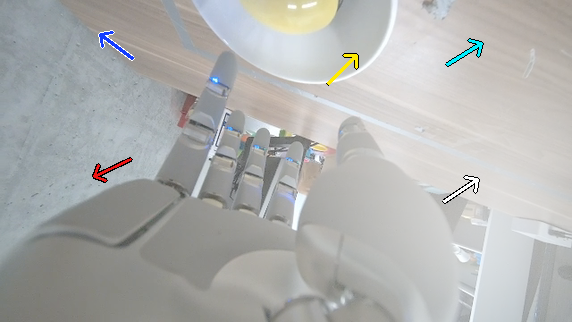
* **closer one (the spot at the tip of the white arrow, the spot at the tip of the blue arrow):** The spot at the tip of the blue arrow.
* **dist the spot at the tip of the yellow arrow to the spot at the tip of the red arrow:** 27.2 inches.
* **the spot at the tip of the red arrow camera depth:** 21.1 inches.
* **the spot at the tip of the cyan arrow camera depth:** 6.8 inches.
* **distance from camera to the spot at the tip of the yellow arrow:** 6.3 inches.
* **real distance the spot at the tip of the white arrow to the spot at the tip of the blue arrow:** 35.2 inches.
